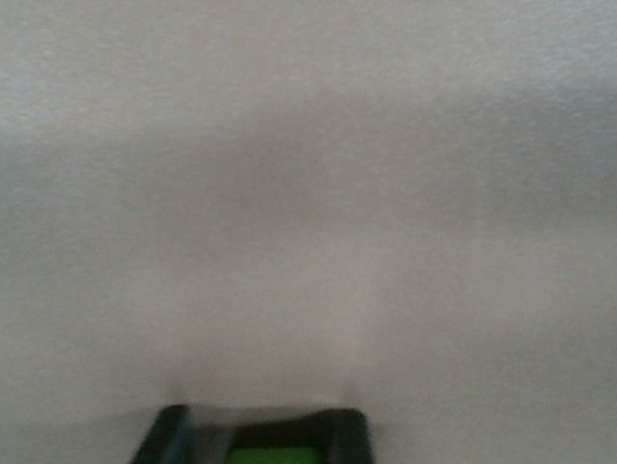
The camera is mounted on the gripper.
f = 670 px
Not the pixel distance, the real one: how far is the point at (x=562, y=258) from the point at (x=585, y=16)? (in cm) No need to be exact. 5 cm.
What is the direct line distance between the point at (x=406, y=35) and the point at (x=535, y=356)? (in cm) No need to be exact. 8 cm.
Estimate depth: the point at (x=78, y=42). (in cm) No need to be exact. 14 cm.
